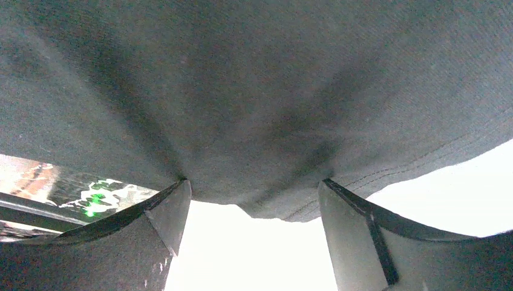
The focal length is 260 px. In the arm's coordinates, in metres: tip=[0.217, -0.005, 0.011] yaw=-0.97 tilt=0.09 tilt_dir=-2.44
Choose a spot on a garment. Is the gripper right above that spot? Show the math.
Garment: at (251, 97)
Where the gripper would land: (253, 181)
Offset right in the picture ~ -0.001 m
Offset up in the picture ~ 0.068 m
Picture right, in the arm's axes = (cos(yaw), sin(yaw)) = (cos(-0.97), sin(-0.97)) = (0.565, -0.825)
Picture up, in the arm's axes = (-sin(yaw), cos(yaw)) = (0.825, 0.565)
Move = offset right * picture right + offset up * picture up = -0.001 * (0.565, -0.825) + 0.068 * (0.825, 0.565) = (0.056, 0.039) m
New position = tip + move = (0.217, -0.005) + (0.056, 0.039) = (0.273, 0.034) m
Length of the move = sqrt(0.056**2 + 0.039**2) = 0.068 m
Lined up (within 0.02 m)? 0.068 >= 0.02, so no
